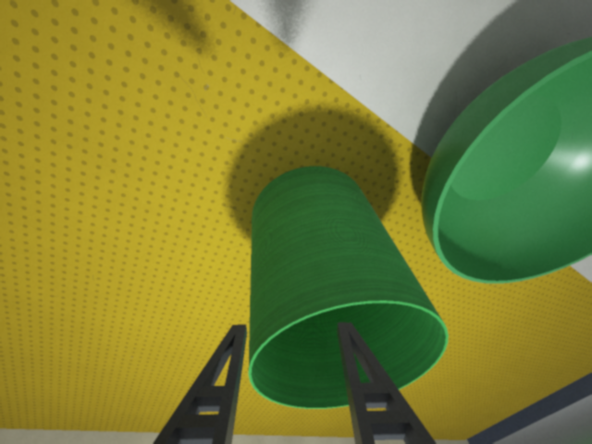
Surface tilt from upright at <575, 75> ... 50°
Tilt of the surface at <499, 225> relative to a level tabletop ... 41°
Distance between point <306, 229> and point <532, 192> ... 237 millimeters
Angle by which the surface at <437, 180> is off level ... 85°
